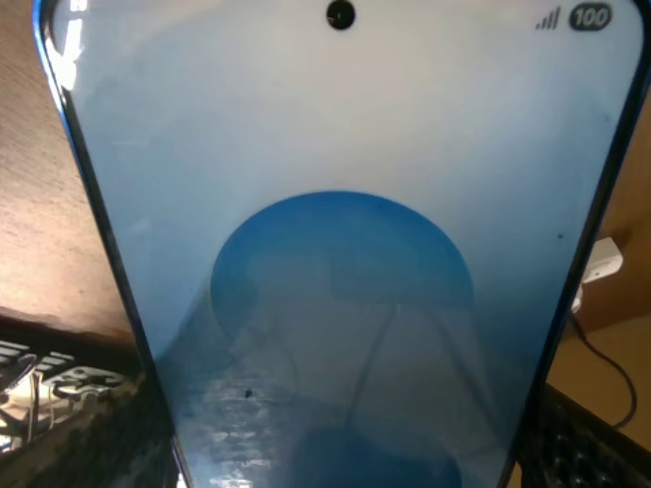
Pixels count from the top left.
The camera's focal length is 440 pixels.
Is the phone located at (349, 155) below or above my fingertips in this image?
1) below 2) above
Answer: 2)
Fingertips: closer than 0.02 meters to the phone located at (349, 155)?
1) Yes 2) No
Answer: 2)
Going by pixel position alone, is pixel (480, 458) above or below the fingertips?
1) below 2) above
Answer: 1)
